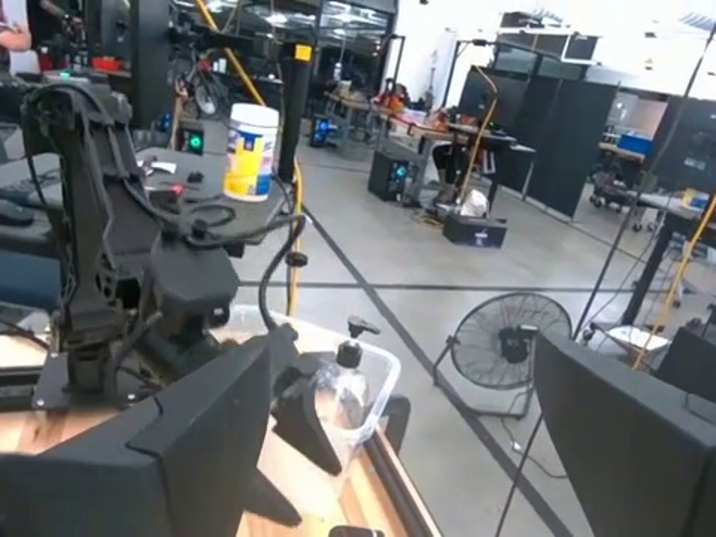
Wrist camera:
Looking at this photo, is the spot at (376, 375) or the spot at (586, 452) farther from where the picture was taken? the spot at (376, 375)
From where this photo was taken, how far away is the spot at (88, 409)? approx. 2.1 ft
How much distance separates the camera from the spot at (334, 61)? approx. 18.6 ft
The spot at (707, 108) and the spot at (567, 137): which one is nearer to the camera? the spot at (707, 108)
